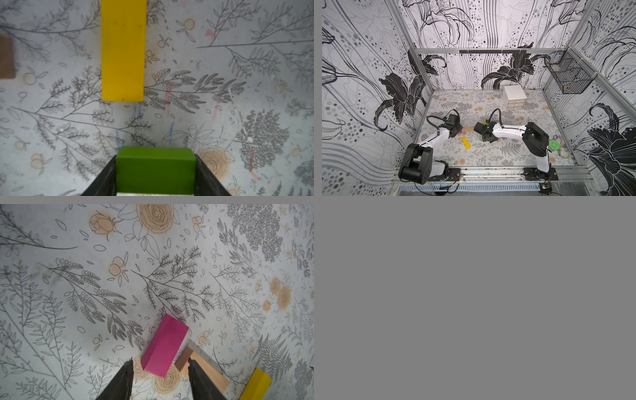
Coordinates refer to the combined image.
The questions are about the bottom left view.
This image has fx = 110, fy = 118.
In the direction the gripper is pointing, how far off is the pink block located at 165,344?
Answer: 2.5 centimetres
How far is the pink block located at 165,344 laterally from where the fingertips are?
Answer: Right by 0.8 centimetres
